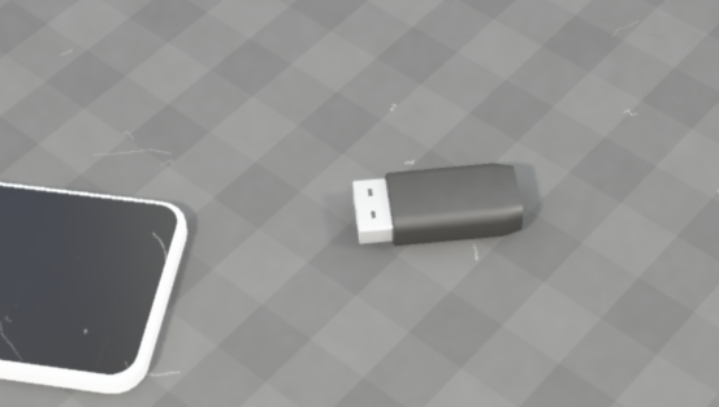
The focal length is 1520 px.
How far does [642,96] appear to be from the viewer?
53.2cm

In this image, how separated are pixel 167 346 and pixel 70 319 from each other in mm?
31

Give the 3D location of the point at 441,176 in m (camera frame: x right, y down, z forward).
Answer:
(0.026, -0.009, 0.494)

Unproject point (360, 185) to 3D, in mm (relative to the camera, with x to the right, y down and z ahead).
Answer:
(0, -6, 496)

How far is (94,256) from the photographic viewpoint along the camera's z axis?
482mm

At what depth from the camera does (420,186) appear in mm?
491

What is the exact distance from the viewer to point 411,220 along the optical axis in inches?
19.02

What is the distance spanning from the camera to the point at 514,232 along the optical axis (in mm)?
492

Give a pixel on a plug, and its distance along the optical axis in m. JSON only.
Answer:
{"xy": [438, 204], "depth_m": 0.486}

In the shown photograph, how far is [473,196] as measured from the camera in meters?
0.488

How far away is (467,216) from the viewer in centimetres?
48.4

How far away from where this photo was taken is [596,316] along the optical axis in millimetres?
474
